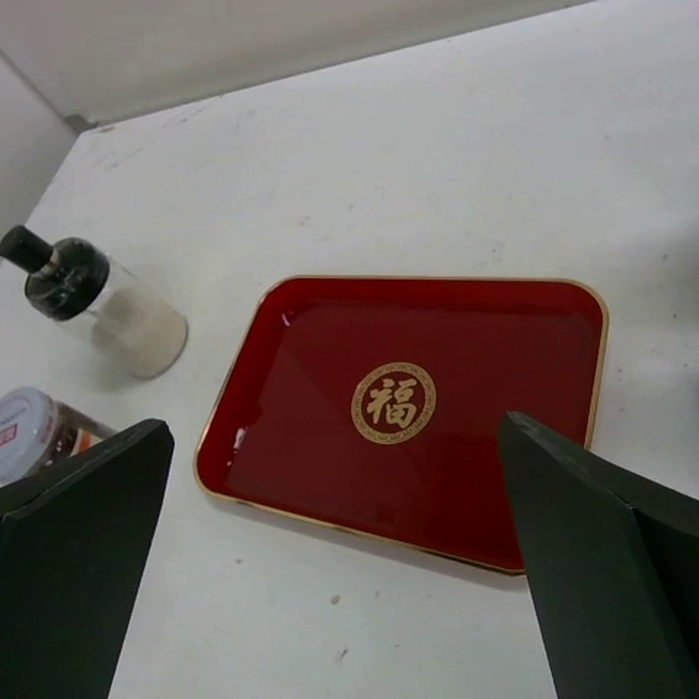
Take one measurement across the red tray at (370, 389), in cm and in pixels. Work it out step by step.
True size ≈ 16.3 cm
Edges: (370, 535), (436, 280)
Size in pixels = √((436 − 370)² + (535 − 280)²) = 263 px
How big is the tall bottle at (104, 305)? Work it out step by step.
True size ≈ 14.6 cm
Edges: (7, 235), (177, 358)
Size in pixels = √((177 − 7)² + (358 − 235)²) = 210 px
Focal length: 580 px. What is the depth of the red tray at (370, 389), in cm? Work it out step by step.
Distance = focal length × true size ÷ size in pixels = 580 × 16.3 ÷ 263 = 35.9 cm
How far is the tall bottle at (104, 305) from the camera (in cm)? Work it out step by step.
Distance = focal length × true size ÷ size in pixels = 580 × 14.6 ÷ 210 = 40.3 cm
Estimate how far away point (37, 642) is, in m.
0.086
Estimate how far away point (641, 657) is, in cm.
7.6
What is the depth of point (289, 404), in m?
0.389
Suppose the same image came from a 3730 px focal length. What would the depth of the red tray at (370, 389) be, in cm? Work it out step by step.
Distance = focal length × true size ÷ size in pixels = 3730 × 16.3 ÷ 263 = 231.2 cm
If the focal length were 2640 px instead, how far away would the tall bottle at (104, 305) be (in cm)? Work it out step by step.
Distance = focal length × true size ÷ size in pixels = 2640 × 14.6 ÷ 210 = 183.5 cm
